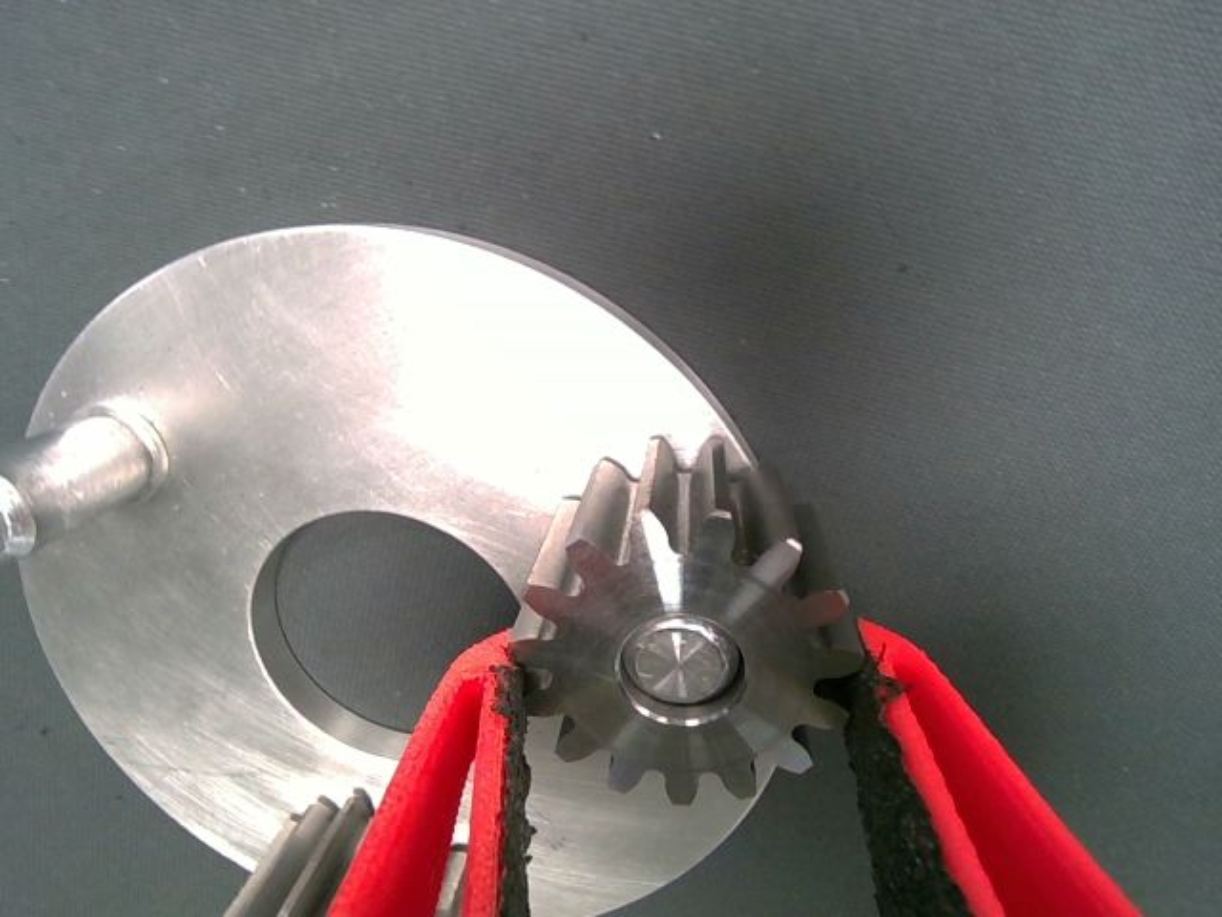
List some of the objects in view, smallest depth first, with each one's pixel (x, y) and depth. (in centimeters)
- metal pin: [109, 457], 10.8 cm
- round metal plate: [289, 379], 11.2 cm
- metal pin: [279, 870], 12.6 cm

